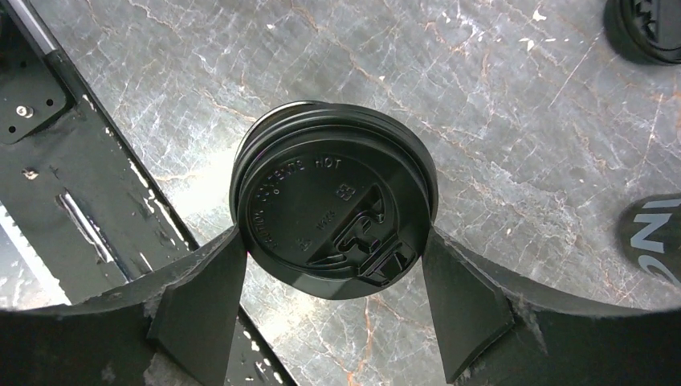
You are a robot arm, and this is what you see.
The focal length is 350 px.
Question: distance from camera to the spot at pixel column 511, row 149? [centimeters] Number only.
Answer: 29.3

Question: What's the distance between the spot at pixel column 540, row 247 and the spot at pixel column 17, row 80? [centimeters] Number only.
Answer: 47.1

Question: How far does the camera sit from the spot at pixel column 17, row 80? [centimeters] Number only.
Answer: 29.7

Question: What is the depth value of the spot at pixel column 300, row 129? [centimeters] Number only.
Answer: 12.8

